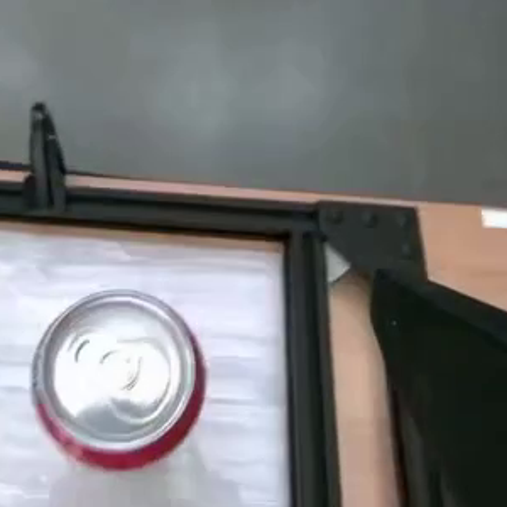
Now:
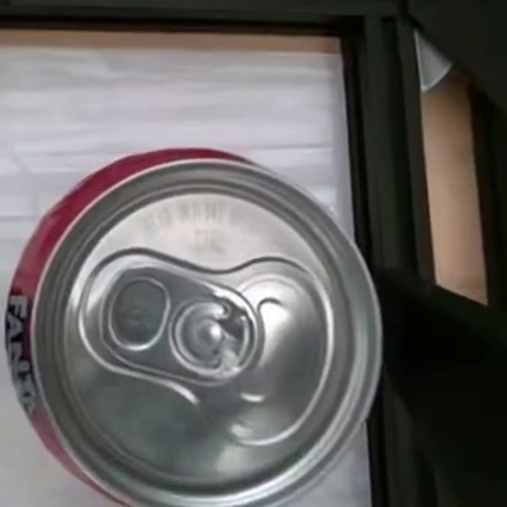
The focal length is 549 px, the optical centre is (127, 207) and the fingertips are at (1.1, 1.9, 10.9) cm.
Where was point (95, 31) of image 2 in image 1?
[123, 231]
